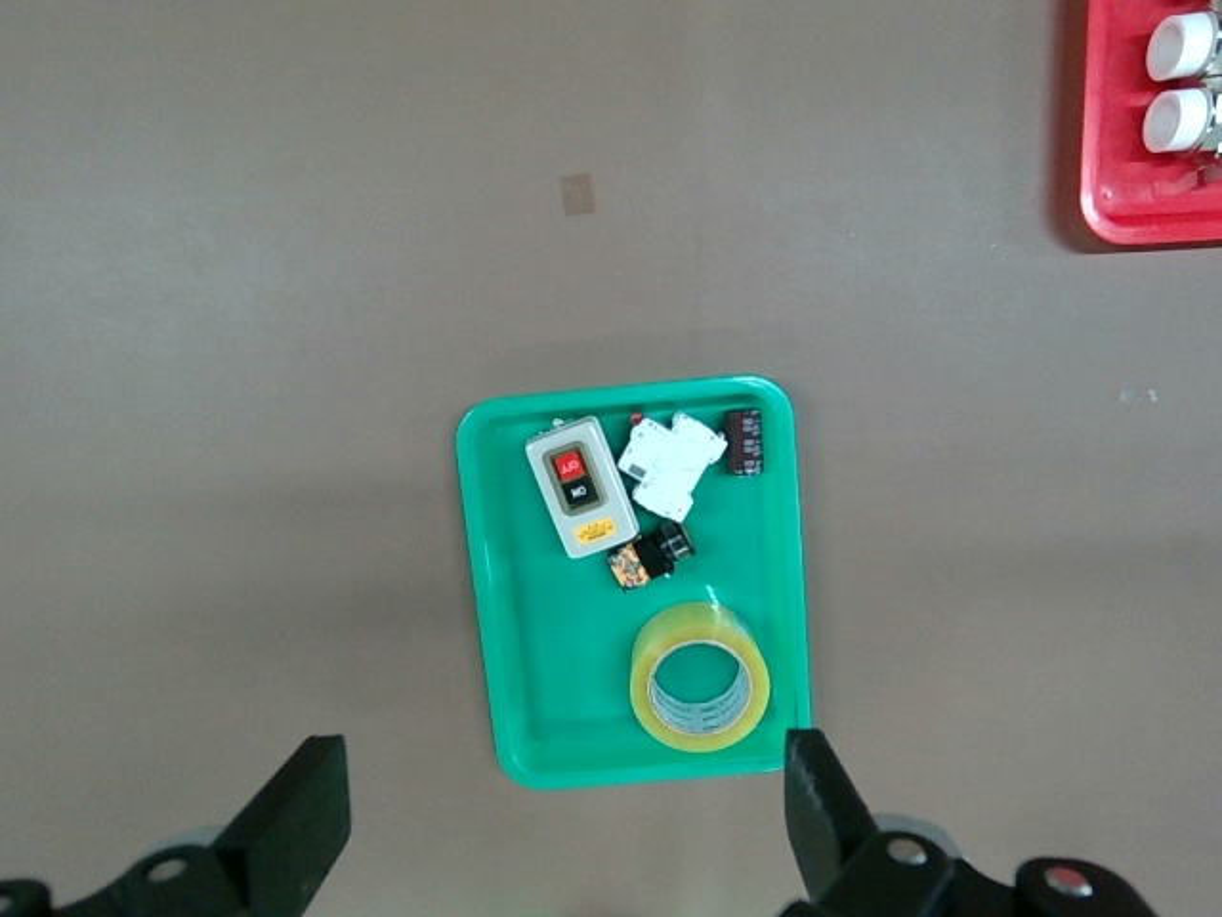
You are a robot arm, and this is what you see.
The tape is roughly one hundred nine millimetres across.
